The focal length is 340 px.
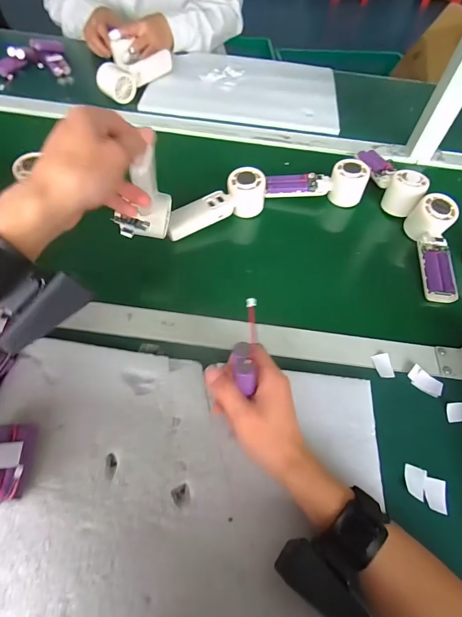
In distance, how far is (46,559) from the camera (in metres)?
0.288

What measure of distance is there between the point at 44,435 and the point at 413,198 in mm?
593

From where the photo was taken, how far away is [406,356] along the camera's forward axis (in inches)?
16.66

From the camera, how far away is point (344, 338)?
1.419ft

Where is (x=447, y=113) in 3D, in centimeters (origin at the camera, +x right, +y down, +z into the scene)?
(36.4, -32.8, 57.1)

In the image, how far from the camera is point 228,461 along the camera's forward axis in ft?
1.111

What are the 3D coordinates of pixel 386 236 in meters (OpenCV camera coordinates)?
(0.271, -0.125, 0.593)

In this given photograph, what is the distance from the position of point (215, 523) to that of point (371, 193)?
1.813 feet

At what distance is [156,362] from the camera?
0.392 metres

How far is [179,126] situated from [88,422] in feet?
1.882

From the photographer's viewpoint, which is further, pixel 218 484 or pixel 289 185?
pixel 289 185

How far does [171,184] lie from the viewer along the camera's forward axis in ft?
2.329

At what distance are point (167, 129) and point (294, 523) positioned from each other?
0.667 metres

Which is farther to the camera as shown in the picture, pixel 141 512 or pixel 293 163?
pixel 293 163

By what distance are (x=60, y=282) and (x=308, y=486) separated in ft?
0.829

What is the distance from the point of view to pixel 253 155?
0.650 meters

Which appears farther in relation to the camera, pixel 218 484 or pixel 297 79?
pixel 297 79

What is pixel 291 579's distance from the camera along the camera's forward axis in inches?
10.84

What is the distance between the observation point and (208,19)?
792 mm

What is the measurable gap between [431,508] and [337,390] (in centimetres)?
13.8

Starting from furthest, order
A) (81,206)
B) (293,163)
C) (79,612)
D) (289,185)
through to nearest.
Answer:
1. (293,163)
2. (289,185)
3. (79,612)
4. (81,206)

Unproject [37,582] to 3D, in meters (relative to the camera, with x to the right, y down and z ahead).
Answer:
(-0.159, 0.225, 0.280)

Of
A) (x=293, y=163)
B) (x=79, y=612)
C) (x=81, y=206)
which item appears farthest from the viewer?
(x=293, y=163)
